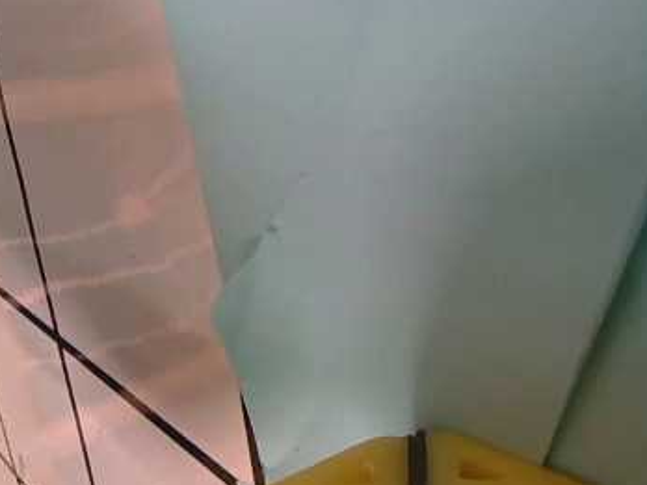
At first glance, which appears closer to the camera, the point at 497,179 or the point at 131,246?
the point at 497,179

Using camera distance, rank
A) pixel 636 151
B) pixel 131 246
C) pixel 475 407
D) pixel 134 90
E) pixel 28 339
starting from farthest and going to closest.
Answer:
pixel 28 339, pixel 131 246, pixel 134 90, pixel 475 407, pixel 636 151

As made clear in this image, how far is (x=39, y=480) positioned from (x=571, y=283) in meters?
0.273

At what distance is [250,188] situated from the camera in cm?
11.0

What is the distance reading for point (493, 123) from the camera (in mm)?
71

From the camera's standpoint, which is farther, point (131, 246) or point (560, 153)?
point (131, 246)

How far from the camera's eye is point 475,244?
78mm

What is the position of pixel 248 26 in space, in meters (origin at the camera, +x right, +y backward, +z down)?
(-0.010, -0.099, -0.029)

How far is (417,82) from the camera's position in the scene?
0.078m

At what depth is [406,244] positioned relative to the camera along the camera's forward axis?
87 millimetres

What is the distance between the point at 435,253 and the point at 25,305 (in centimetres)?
18.4

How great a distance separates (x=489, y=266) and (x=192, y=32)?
0.060m

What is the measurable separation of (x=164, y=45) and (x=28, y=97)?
7.1 centimetres

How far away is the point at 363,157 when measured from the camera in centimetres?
8.8

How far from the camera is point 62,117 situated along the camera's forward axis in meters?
0.163

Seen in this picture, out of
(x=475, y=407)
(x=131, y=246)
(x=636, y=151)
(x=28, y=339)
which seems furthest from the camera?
(x=28, y=339)

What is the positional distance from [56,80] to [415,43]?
0.106 meters

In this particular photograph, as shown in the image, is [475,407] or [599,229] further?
[475,407]

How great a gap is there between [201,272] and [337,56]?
0.057m

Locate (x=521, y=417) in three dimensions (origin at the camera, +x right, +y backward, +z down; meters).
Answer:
(0.022, -0.081, 0.019)

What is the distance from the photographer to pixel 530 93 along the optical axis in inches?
2.63

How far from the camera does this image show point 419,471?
7.9cm

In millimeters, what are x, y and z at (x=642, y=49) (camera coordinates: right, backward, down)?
(26, -57, -16)
